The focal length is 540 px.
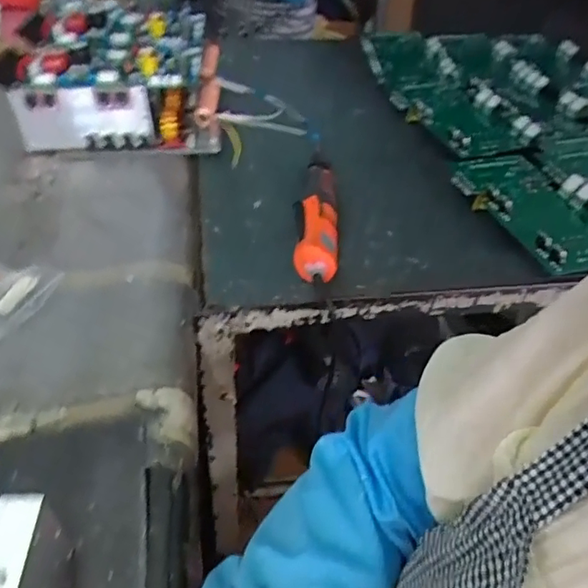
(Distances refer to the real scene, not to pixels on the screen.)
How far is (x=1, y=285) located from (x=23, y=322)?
0.191 ft

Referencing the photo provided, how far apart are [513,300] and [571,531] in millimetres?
429

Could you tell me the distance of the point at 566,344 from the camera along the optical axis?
0.860ft

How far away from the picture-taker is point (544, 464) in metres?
0.241

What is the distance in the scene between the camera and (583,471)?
22.6 centimetres

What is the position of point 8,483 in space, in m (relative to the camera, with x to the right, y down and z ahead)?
(-0.216, 0.144, 0.409)

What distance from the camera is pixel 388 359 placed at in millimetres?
914

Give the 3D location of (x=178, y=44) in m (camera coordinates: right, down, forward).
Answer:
(-0.190, -0.410, 0.891)

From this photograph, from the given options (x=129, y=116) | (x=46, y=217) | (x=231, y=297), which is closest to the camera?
(x=231, y=297)

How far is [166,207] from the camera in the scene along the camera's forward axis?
27.12 inches

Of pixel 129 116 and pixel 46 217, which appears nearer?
pixel 46 217

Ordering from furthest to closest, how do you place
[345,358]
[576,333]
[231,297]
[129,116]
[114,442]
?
[345,358] → [129,116] → [231,297] → [114,442] → [576,333]

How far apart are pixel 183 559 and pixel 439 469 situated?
19.6 centimetres

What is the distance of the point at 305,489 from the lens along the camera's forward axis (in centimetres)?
36.2

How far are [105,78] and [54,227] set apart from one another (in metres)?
0.225

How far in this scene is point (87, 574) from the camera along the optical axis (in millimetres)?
365

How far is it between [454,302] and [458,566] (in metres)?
0.378

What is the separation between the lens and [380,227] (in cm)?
68.0

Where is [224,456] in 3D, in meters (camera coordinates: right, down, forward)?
(-0.096, 0.224, 0.747)

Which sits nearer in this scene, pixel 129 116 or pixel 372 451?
pixel 372 451

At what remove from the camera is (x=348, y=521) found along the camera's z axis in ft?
1.118

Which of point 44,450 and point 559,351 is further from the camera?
point 44,450

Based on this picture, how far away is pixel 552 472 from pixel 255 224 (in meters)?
0.491
